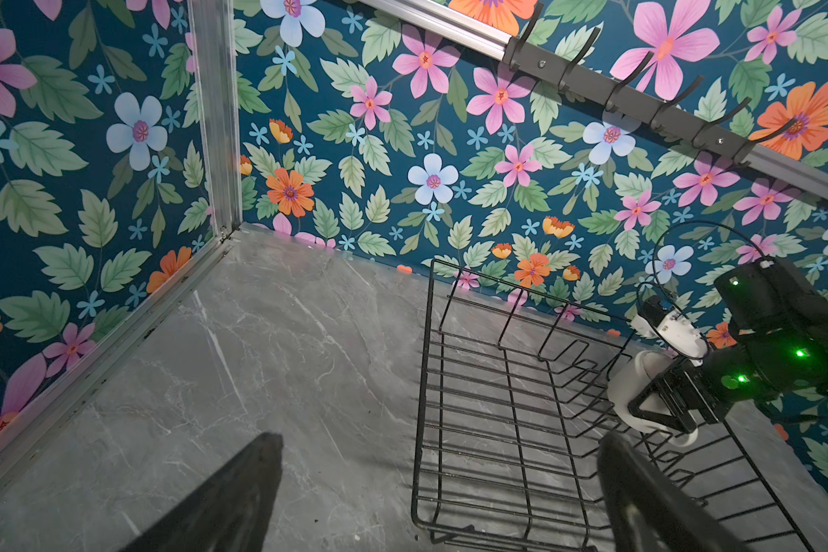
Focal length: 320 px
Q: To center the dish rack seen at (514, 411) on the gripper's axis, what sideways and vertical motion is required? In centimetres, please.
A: right by 11.4 centimetres, then down by 30.2 centimetres
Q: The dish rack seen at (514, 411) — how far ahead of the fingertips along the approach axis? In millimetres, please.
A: 273 millimetres
